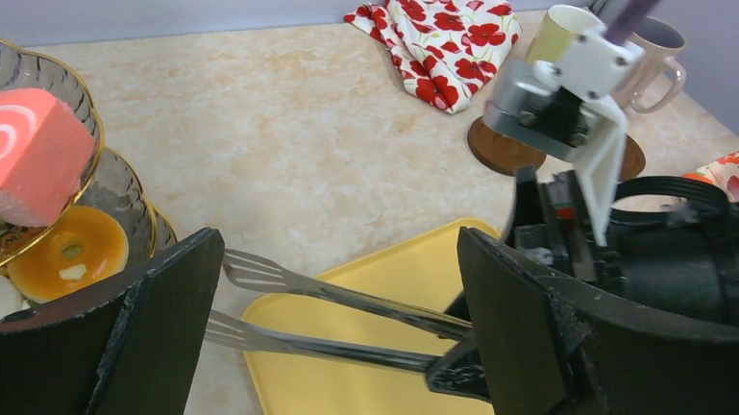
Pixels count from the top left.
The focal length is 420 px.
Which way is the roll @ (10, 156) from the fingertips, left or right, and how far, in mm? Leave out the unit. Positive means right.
-141
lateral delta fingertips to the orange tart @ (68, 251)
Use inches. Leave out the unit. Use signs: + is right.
-7.1
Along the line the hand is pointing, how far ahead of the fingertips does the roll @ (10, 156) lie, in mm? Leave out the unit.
41
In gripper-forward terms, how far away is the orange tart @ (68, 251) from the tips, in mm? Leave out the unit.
62
